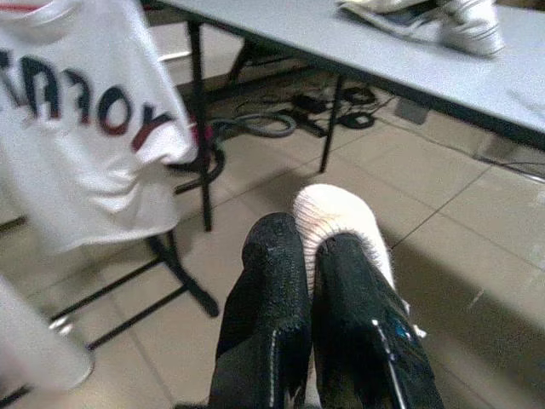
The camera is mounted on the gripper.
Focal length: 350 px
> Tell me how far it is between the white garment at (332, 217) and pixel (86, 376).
~92.4 centimetres
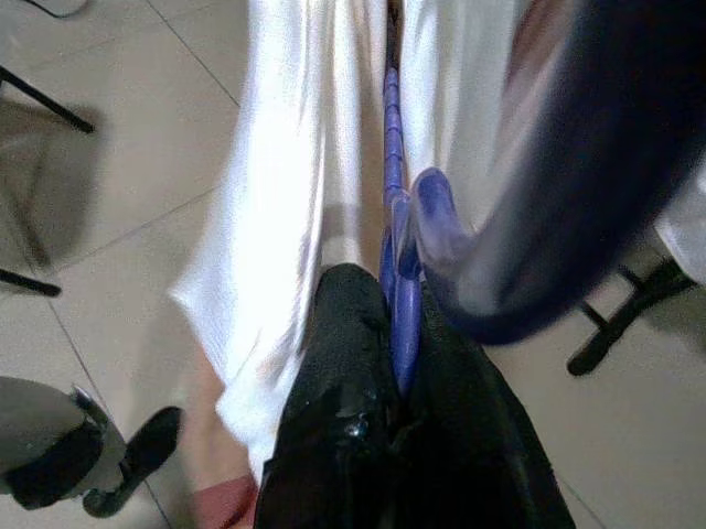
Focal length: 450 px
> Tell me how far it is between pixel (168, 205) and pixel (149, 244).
~8.8 centimetres
